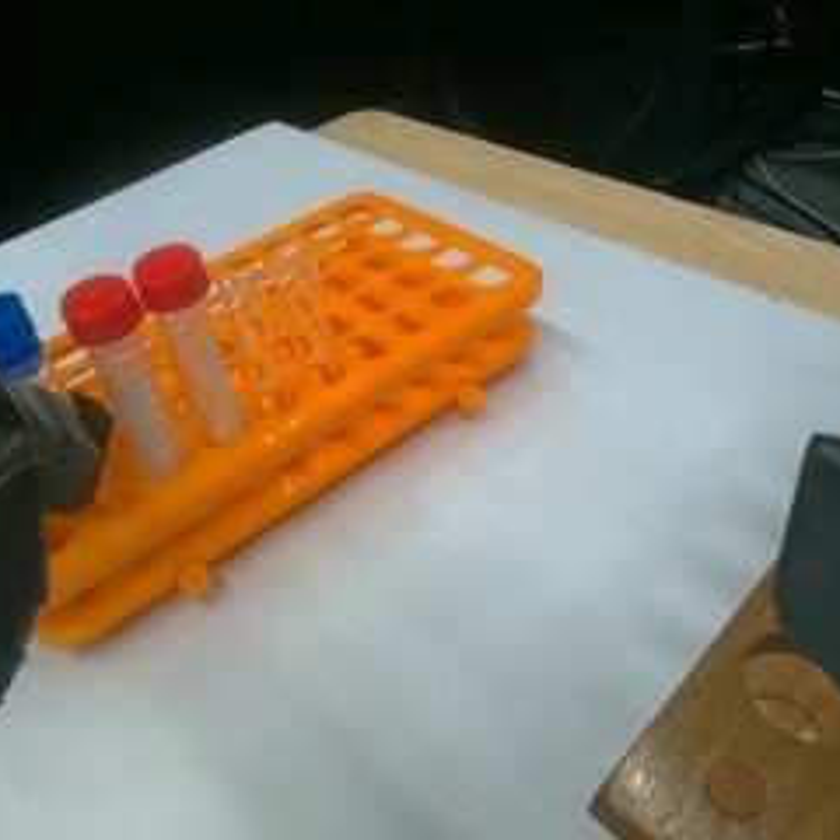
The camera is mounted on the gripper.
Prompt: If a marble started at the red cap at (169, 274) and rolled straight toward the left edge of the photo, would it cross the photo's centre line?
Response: No.

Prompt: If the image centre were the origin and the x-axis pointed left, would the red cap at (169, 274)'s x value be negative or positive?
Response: Positive.

